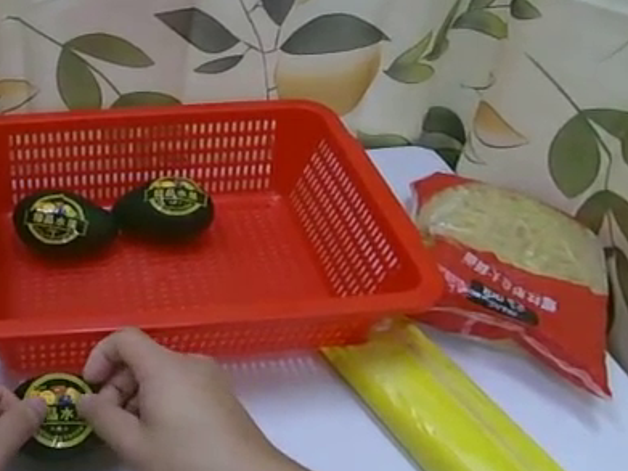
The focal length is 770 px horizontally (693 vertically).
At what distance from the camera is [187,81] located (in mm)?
712

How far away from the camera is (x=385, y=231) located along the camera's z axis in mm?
625

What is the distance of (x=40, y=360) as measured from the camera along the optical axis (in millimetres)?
560

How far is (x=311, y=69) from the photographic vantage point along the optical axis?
2.487 feet

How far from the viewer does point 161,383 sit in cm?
43.8

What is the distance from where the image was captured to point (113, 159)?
2.664ft

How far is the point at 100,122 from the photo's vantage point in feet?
2.24

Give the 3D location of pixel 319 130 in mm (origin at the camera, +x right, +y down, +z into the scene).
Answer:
(6, -105, 722)

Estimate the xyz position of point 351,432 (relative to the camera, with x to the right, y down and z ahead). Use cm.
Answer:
(2.4, 16.6, 65.5)

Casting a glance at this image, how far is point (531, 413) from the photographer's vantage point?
653 millimetres

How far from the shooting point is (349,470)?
2.163 ft
